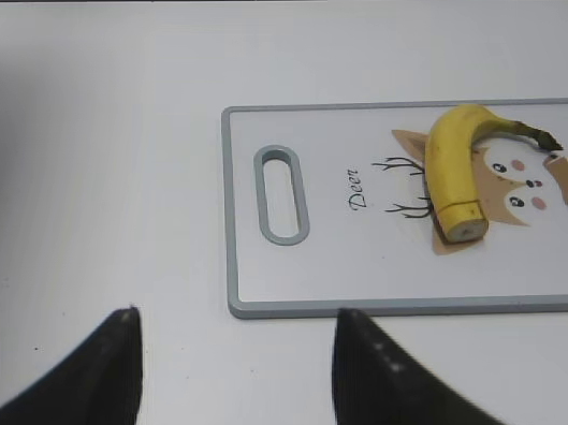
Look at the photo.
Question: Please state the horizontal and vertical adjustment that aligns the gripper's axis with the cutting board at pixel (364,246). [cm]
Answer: right: 10 centimeters / down: 10 centimeters

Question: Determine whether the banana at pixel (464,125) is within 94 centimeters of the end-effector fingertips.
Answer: yes

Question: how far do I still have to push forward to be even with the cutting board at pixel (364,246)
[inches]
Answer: approx. 11 inches

